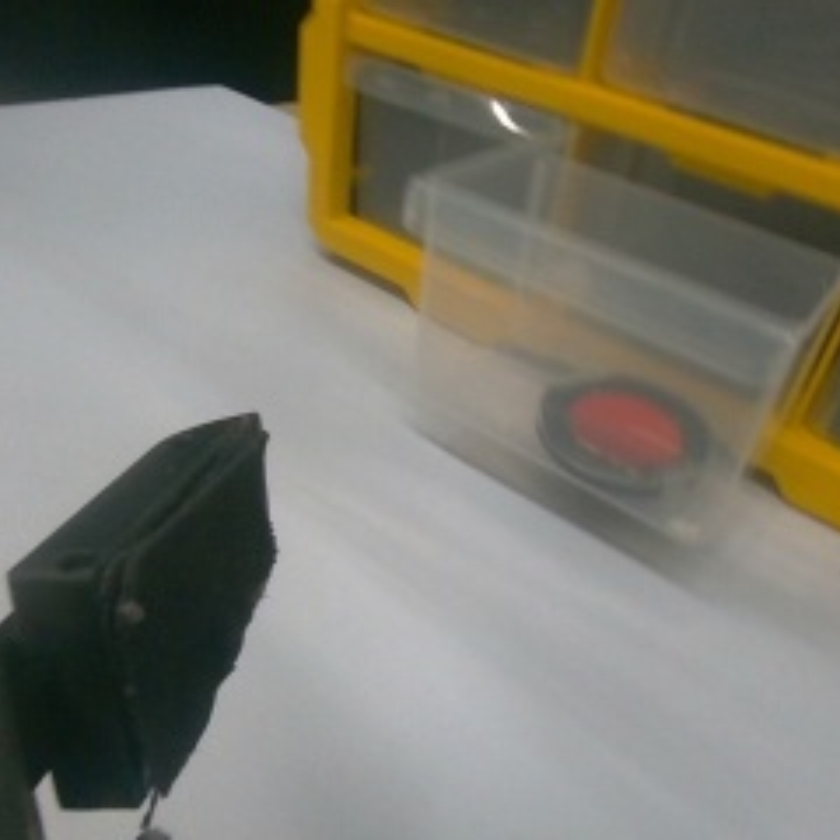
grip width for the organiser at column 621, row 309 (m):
0.109
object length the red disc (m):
0.034
